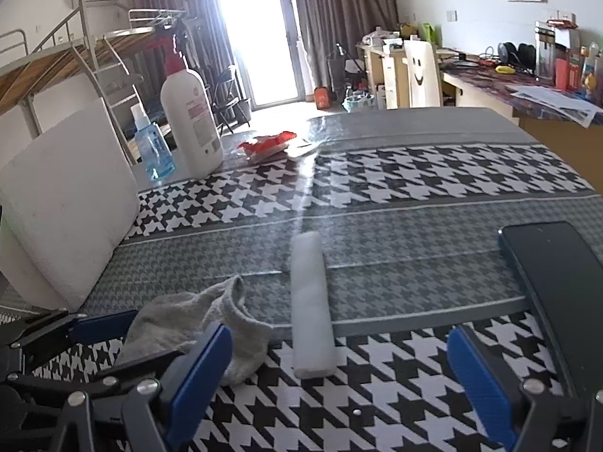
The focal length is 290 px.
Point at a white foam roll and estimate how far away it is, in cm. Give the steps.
Location: (310, 303)
Edges: (291, 307), (328, 302)
Span in the image = √((328 - 291)² + (307 - 302)²) = 37 px
True span ≈ 2.2 cm
Depth = focal length · true span / span in the image = 290 · 2.2 / 37 = 17.2 cm
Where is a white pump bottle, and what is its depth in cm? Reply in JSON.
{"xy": [193, 116], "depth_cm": 29.1}
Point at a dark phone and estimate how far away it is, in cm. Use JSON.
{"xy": [578, 303], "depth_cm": 12.5}
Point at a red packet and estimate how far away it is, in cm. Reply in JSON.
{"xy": [268, 144], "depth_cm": 32.7}
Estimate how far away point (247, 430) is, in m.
0.118
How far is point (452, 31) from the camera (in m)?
1.514
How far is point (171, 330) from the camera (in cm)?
15.3
